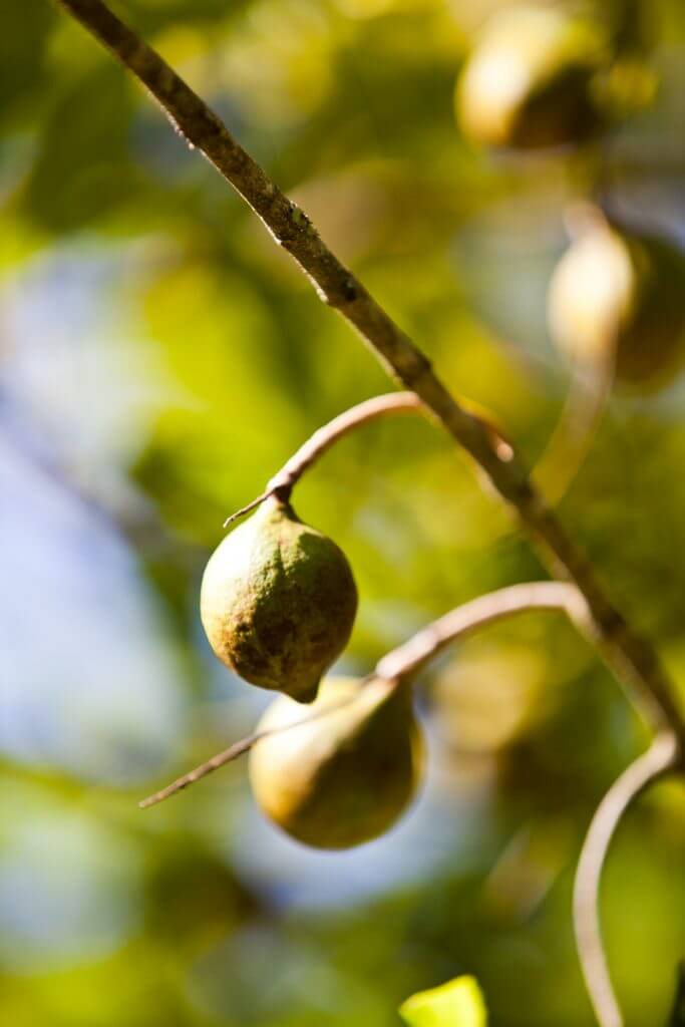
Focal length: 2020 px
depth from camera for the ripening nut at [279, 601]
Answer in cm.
33.3 centimeters

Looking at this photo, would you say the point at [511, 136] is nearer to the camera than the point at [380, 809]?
No

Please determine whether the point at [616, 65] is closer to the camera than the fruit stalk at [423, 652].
No

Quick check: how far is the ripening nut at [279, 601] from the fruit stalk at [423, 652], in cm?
8.1 centimeters

